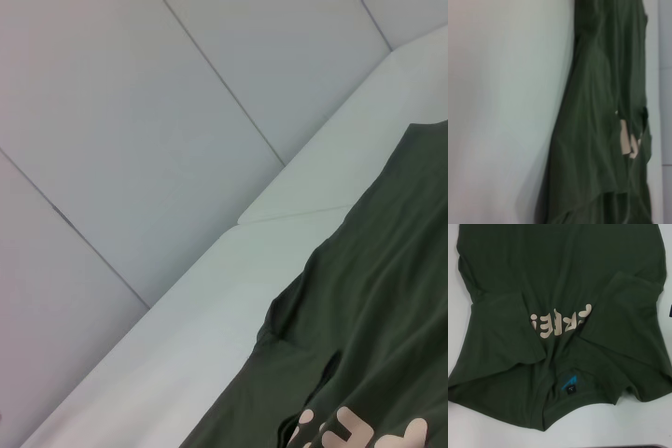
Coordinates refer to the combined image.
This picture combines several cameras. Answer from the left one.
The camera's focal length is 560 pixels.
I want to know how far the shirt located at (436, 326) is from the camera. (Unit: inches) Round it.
Maybe 16 in.
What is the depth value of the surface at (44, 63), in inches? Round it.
Roughly 38 in.
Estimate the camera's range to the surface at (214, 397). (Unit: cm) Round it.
59 cm, roughly.
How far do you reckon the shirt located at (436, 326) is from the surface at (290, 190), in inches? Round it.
Roughly 23 in.
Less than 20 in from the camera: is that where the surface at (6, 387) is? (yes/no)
No
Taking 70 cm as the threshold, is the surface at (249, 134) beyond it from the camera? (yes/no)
Yes
